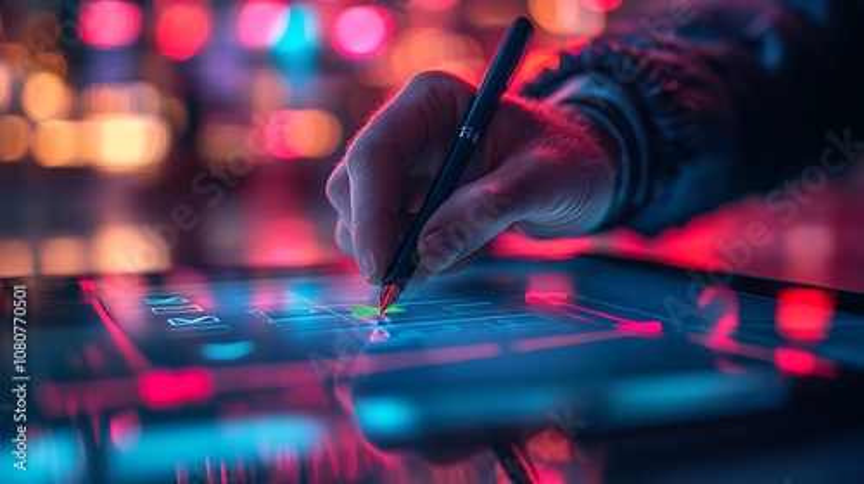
(1) Between the black stylus seen at (458, 156) and the surface at (785, 189), what's the distance, in centimetres?
Solution: About 22.3 centimeters
(2) depth of the surface at (785, 189)
Measure in centimetres.
Solution: About 67.0 centimeters
(3) i need the depth for the black stylus
Measure in centimetres.
Solution: About 52.8 centimeters
(4) Let me know the depth of the surface at (813, 152). Measure in centimetres.
Solution: About 65.9 centimeters
(5) Depth of the surface at (807, 64) from the viewer, in centimetres?
Solution: About 64.5 centimeters
